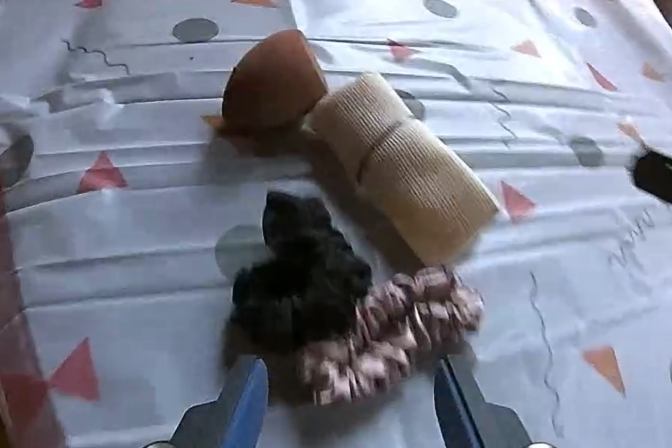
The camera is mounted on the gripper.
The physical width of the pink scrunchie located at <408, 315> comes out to 35 mm.
